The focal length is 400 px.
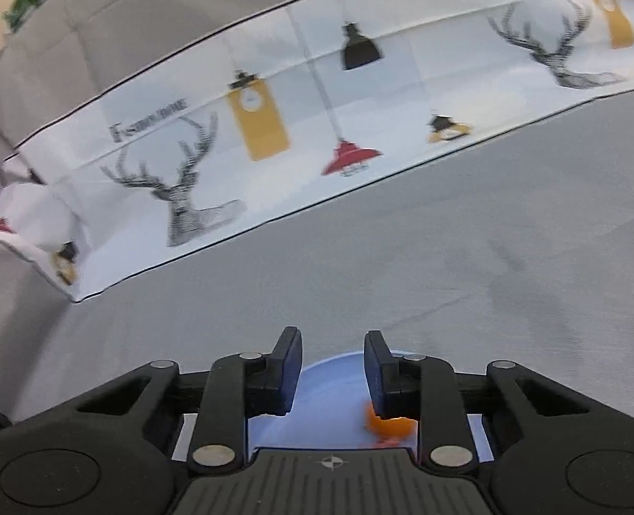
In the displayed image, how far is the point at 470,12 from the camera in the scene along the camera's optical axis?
467 mm

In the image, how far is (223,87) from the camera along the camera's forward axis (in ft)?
1.740

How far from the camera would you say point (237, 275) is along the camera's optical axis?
0.448 meters

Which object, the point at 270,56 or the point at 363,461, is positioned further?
the point at 270,56

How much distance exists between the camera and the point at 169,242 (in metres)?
0.548

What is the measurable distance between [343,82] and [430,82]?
4.88 inches

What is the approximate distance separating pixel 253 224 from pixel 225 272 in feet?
0.267

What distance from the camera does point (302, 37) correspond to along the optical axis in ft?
1.631

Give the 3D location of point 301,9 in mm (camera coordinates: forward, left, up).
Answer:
(478, 25, 338)

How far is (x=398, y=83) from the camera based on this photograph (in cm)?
52.2

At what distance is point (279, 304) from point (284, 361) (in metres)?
0.285

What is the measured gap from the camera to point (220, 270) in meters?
0.465

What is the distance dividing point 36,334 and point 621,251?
26.41 inches

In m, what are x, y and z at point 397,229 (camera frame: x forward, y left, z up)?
(0.406, -0.082, 0.029)

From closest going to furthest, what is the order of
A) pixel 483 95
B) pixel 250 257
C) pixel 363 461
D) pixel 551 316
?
1. pixel 363 461
2. pixel 551 316
3. pixel 250 257
4. pixel 483 95

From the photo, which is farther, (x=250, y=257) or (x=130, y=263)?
(x=130, y=263)

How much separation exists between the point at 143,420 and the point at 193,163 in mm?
554

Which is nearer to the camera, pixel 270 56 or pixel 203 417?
pixel 203 417

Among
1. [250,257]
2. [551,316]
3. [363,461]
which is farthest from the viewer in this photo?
[250,257]

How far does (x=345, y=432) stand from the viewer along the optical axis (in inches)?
10.75

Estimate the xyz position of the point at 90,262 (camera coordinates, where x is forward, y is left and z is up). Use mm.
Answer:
(581, 367, -10)

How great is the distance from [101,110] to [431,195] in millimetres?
495

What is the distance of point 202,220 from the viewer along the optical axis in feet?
1.823
